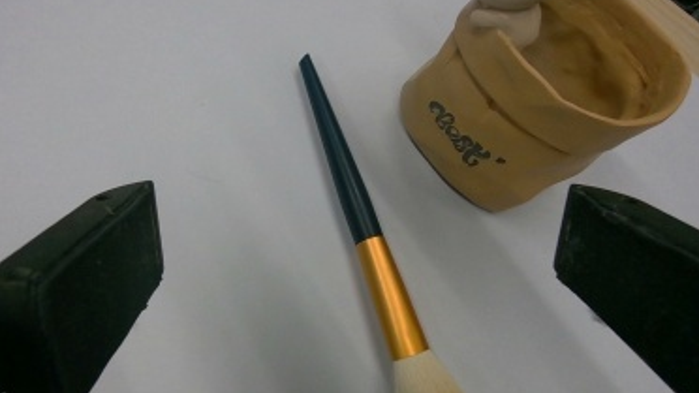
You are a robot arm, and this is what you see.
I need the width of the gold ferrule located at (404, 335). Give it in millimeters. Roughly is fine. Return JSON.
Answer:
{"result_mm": 13}
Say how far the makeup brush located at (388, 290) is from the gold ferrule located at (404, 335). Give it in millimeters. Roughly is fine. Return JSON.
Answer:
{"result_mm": 17}
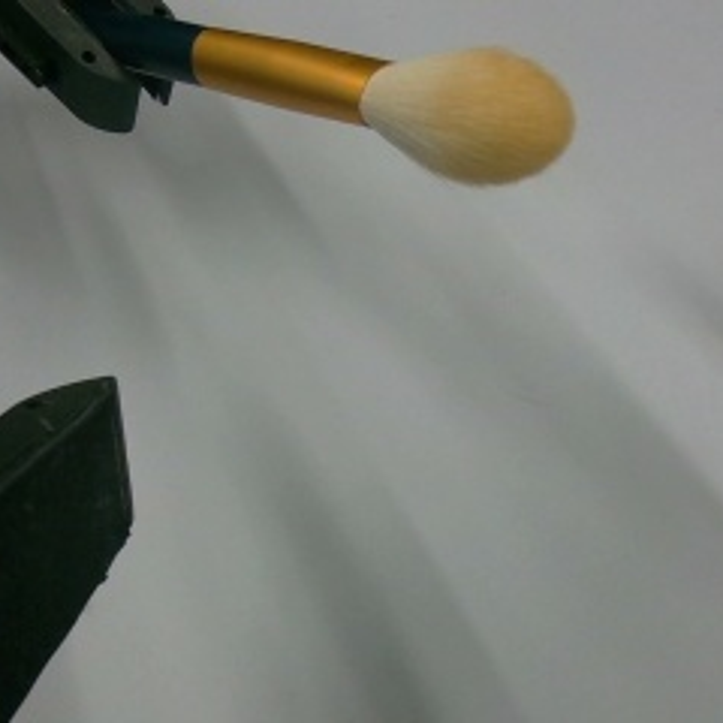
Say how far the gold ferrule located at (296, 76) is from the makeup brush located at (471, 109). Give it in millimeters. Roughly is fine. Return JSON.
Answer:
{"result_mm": 40}
